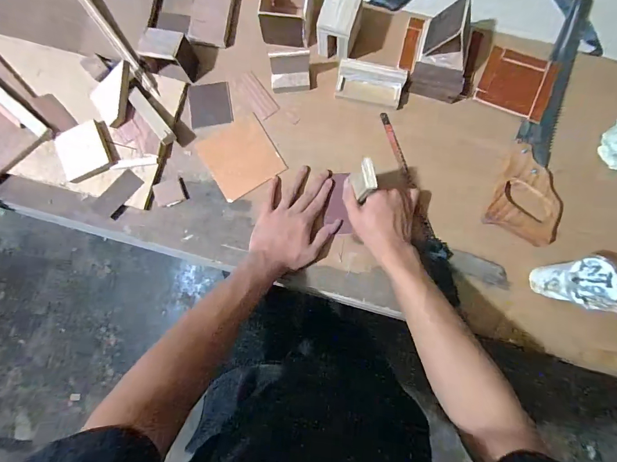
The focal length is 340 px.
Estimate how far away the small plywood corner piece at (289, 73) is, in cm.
53.8
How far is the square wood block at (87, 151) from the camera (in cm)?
52.1
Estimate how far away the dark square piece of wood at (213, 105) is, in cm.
55.5
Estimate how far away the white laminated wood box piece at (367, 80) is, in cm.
54.0
